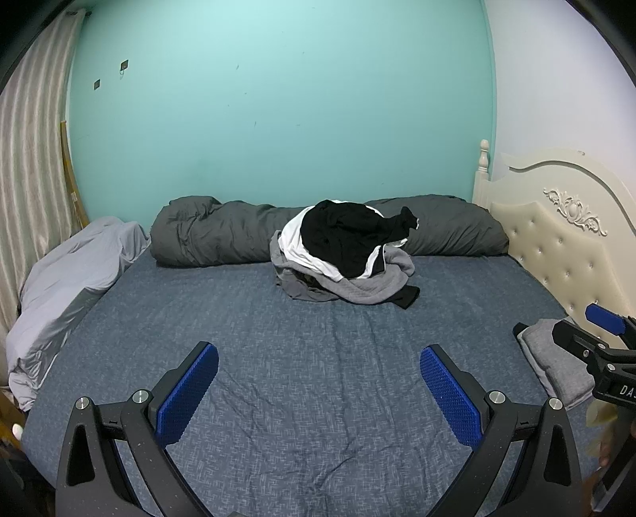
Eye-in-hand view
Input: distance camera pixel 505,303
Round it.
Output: Roughly 75 centimeters
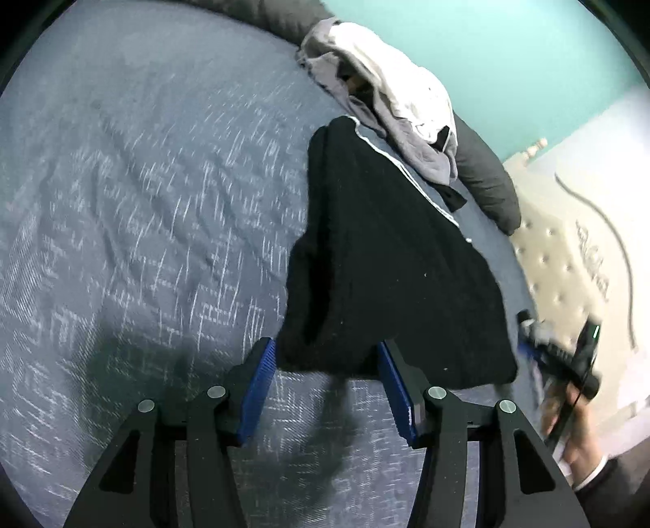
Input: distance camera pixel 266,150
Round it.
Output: Roughly 18 centimeters
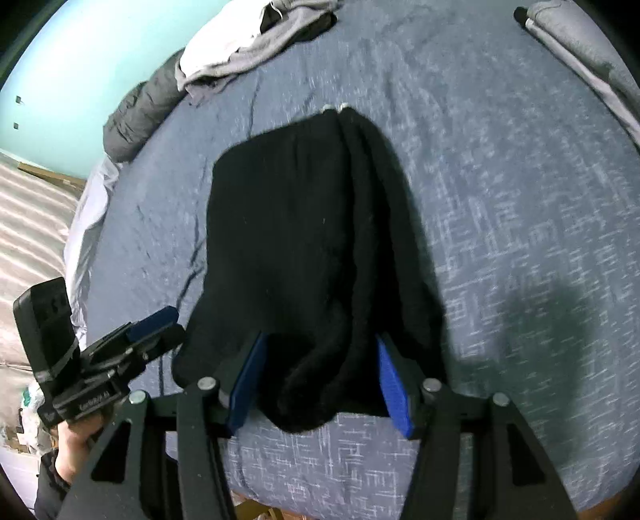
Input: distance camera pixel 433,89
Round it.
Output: Roughly 19 centimeters
